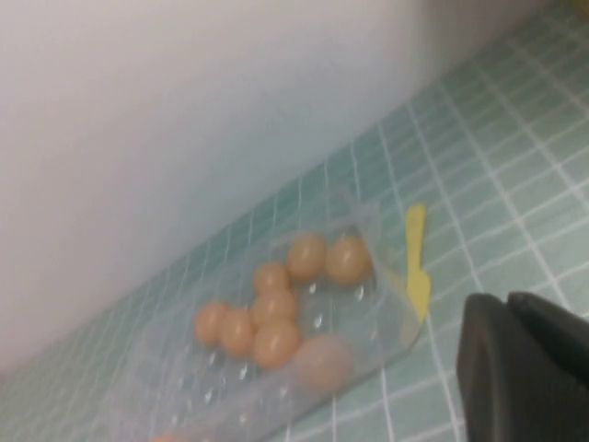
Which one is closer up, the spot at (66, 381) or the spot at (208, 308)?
the spot at (208, 308)
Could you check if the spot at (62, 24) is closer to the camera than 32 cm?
nope
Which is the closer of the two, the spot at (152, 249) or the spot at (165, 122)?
the spot at (165, 122)
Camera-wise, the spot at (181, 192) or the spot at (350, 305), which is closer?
the spot at (350, 305)
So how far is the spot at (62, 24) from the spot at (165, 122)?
16.7 cm
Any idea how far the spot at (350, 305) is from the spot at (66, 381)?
55.1 cm
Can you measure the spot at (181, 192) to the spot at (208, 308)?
26.3 cm
